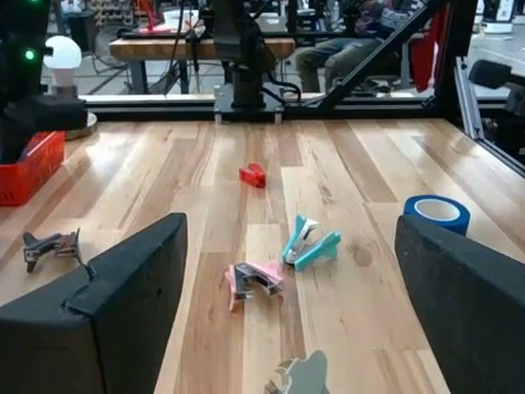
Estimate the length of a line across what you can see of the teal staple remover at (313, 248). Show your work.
Actual size ≈ 4.6 cm
Edges: (290, 239), (336, 257)
Size in pixels = √((336 − 290)² + (257 − 239)²) = 49 px
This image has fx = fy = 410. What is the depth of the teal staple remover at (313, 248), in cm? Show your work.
Distance = focal length × actual size ÷ size in pixels = 410 × 4.6 ÷ 49 = 38.5 cm
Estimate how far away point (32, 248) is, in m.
0.36
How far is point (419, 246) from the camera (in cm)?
9.4
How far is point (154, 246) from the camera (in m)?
0.08
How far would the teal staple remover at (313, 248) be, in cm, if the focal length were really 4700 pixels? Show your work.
Distance = focal length × actual size ÷ size in pixels = 4700 × 4.6 ÷ 49 = 441.2 cm
